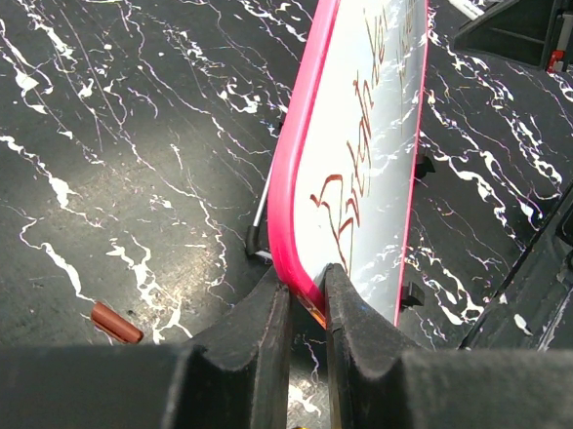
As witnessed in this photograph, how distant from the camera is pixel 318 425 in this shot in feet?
1.113

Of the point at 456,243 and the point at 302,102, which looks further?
the point at 456,243

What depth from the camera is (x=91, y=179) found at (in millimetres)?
367

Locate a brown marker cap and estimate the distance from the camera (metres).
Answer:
[116,323], 0.322 metres

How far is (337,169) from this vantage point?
5.87 inches

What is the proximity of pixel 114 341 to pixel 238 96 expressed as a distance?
256mm

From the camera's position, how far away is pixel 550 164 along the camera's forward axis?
0.518 m

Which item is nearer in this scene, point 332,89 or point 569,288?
point 332,89

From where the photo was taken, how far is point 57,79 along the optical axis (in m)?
0.391

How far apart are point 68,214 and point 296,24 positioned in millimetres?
321

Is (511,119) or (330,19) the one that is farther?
(511,119)

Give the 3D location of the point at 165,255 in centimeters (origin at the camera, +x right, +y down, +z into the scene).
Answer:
(-10.1, 3.5, 35.9)

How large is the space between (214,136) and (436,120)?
0.870 ft

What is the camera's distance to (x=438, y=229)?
0.438 meters

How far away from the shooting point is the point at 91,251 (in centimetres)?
34.6

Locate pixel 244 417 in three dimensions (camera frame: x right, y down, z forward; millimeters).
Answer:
(-6, 30, 63)

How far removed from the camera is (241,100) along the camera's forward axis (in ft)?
1.421

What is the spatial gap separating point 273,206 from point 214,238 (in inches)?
10.93
